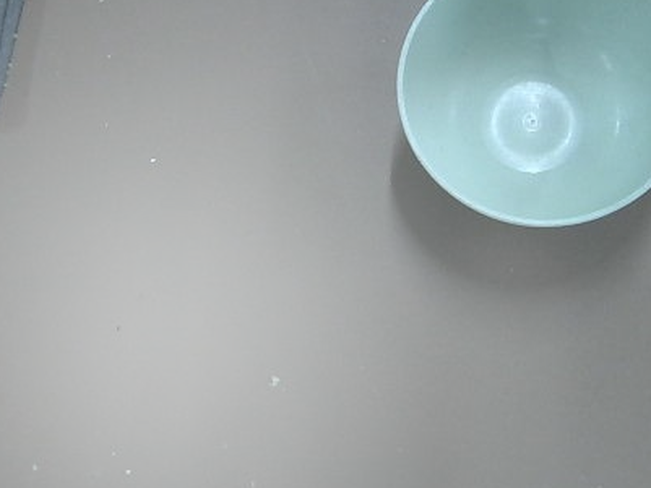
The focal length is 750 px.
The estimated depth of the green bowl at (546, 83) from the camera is 383 mm.
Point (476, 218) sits 386 mm from the camera.
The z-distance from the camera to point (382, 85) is 407 mm.
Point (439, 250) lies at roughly 387 mm from the camera.
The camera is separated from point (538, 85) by 384 mm.
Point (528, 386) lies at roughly 367 mm from the camera.
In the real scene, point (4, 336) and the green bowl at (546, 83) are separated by 318 mm, point to point.
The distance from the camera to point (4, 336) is 420 mm.
